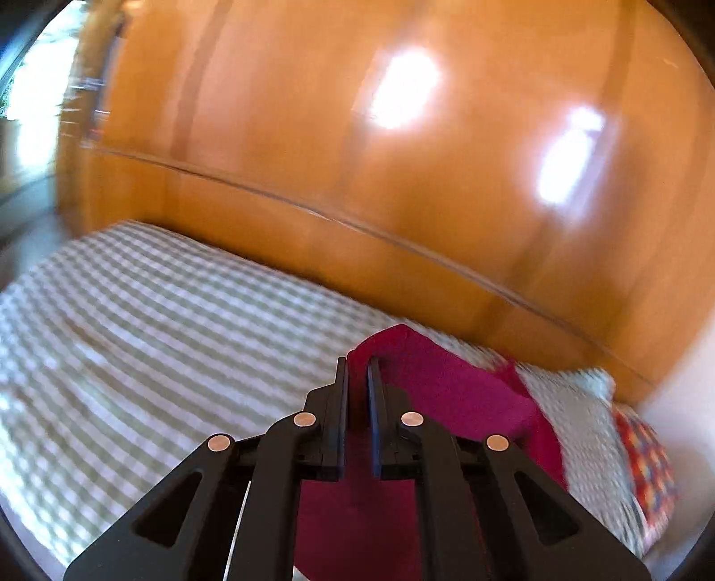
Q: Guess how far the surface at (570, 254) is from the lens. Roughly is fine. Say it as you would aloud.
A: Forty-five centimetres.
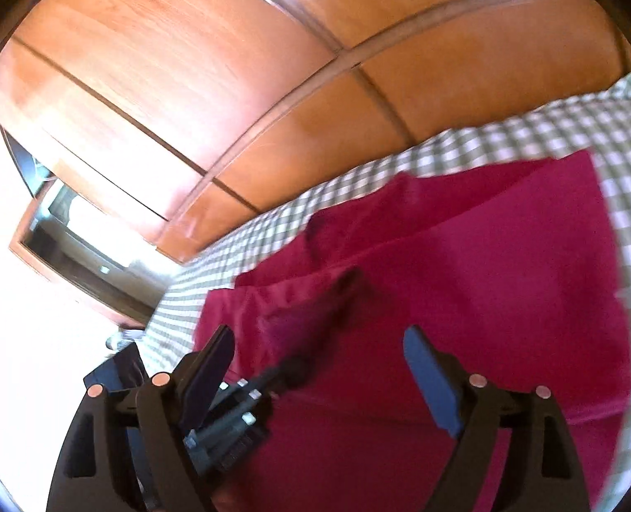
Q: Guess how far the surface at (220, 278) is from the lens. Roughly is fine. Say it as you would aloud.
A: Fifty-one centimetres.
